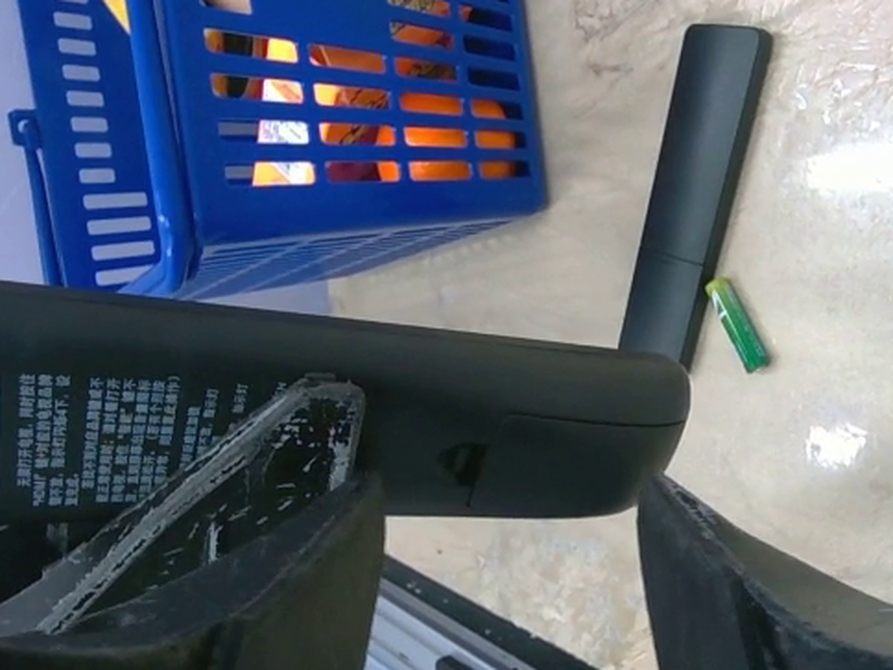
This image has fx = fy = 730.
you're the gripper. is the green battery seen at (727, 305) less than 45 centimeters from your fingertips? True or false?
true
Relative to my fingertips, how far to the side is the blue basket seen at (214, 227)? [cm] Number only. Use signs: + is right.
-10.6
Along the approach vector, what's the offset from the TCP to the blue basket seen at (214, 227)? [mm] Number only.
130
